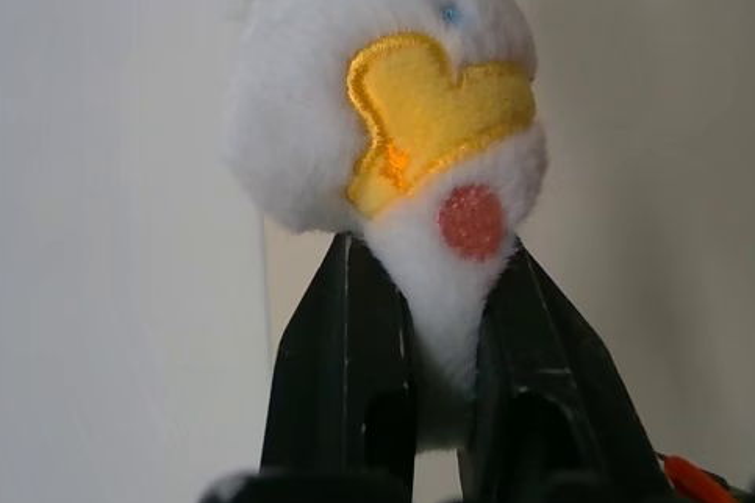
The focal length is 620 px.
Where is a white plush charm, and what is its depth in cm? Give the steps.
Position in the image: (380, 63)
Edges: (227, 130), (521, 221)
Size in the image = sqrt((521 - 227)^2 + (221 - 130)^2) = 308 px
Actual size ≈ 3.7 cm
Depth = focal length * actual size / size in the image = 620 * 3.7 / 308 = 7.4 cm
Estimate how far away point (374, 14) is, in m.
0.072
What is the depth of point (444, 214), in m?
0.068
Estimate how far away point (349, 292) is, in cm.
6.7
